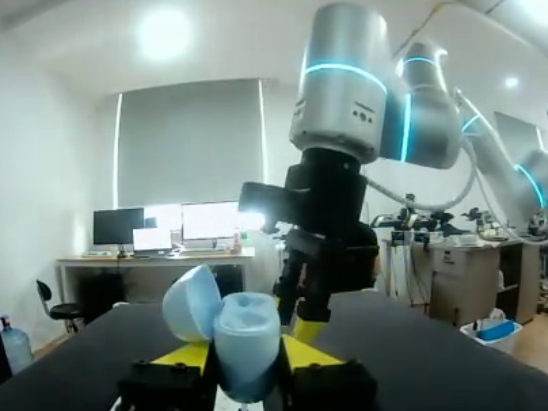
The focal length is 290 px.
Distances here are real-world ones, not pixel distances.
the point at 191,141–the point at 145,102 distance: 2.4 ft.
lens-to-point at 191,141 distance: 9.0 ft.
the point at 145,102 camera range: 8.9 ft.
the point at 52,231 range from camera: 6.1 ft.
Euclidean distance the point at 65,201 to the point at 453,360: 9.1 ft.
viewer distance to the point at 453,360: 0.9 ft.
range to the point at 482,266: 4.5 ft.
